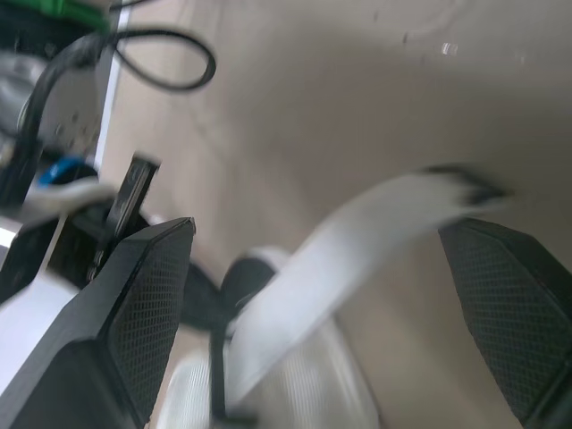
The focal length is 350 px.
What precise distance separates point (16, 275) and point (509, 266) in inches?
7.04

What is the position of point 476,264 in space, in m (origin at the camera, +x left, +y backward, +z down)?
(-0.044, -0.081, 0.012)

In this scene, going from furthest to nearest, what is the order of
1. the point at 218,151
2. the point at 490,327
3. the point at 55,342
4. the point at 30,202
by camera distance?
the point at 218,151, the point at 30,202, the point at 490,327, the point at 55,342

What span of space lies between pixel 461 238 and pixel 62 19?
0.230m

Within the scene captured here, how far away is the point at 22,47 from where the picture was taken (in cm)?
19.2

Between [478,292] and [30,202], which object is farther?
[30,202]

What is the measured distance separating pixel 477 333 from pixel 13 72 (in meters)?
0.249

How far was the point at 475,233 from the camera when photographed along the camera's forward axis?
8.1cm

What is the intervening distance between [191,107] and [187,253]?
0.772ft

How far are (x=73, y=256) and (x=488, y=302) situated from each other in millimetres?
180

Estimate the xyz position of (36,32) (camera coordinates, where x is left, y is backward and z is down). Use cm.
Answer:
(13.8, -19.1, -9.9)

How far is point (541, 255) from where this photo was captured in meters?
0.068

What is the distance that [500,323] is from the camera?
0.073 metres

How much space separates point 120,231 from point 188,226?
4.09 inches

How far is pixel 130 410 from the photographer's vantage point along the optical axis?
0.206 ft

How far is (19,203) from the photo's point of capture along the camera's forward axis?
0.155 m

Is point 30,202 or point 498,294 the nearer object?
point 498,294

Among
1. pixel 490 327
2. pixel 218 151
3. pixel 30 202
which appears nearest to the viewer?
pixel 490 327

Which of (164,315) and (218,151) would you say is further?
(218,151)

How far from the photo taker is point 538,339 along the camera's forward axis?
6.2 cm

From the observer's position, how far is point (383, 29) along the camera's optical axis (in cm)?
14.1

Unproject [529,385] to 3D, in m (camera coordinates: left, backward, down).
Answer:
(-0.045, -0.065, 0.032)

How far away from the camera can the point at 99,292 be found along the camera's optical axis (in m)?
0.064
